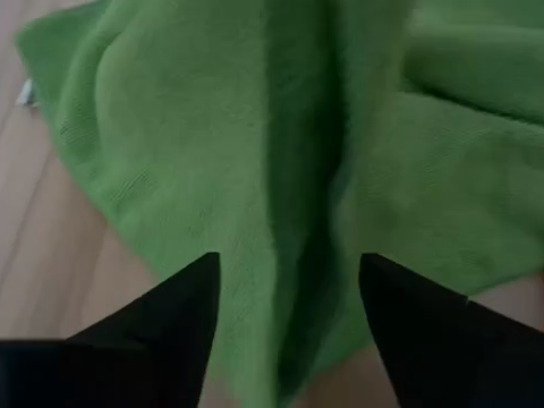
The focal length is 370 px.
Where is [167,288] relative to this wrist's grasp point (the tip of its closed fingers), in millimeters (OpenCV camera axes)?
(-29, -2, -32)

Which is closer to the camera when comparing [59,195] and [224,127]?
[224,127]

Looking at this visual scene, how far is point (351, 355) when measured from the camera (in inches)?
6.47

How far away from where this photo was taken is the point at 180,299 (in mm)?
71

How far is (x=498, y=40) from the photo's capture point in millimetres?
177

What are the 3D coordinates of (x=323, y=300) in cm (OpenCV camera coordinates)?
(2.2, 4.2, 16.0)

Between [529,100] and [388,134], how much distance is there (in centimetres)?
7.4

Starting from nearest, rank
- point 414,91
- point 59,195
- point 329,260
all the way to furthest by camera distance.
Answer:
point 329,260 < point 414,91 < point 59,195

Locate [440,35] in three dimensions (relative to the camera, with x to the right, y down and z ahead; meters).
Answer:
(0.082, -0.082, 0.180)

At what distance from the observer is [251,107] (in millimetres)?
165

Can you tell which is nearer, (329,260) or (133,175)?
(329,260)

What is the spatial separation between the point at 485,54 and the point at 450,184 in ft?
0.216

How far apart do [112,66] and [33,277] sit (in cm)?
11.9

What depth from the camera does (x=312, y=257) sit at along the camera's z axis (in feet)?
0.529

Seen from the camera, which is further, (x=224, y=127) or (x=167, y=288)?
(x=224, y=127)

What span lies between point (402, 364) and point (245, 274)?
9.2cm

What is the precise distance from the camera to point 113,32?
22.3cm

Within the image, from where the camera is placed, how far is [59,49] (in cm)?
23.8

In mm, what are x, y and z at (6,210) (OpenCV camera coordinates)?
(-151, 4, 202)

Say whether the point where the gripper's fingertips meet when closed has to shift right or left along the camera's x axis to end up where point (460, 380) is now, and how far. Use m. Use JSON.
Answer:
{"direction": "right", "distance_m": 0.025}

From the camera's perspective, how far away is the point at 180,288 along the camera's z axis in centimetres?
7.7

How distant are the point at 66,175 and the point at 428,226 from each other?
7.74 inches

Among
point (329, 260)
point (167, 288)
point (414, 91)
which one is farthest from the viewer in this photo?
point (414, 91)

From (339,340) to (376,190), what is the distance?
69mm

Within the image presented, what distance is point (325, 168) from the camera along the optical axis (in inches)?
6.39

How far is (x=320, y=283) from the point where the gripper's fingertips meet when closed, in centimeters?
5.5

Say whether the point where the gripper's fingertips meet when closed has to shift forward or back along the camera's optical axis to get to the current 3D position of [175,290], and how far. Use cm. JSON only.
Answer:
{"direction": "back", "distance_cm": 3.4}
